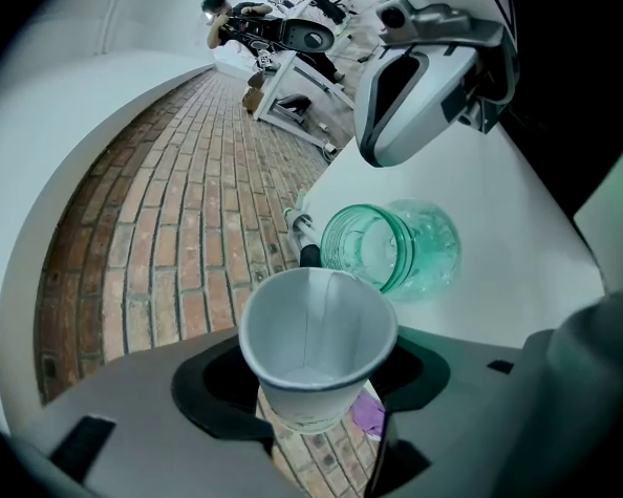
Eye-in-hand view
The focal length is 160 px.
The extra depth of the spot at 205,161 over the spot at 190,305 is 232 mm.
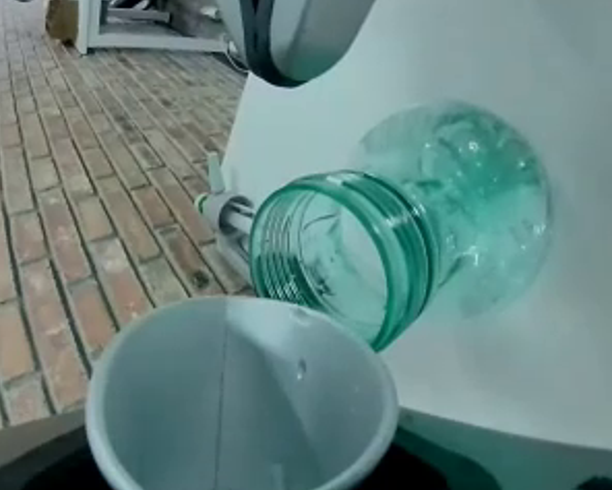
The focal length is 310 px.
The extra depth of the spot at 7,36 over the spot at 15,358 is 658 mm.
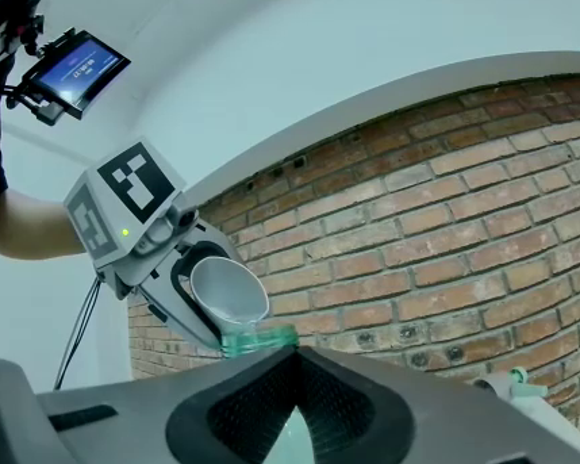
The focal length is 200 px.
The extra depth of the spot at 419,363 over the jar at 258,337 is 186 mm.
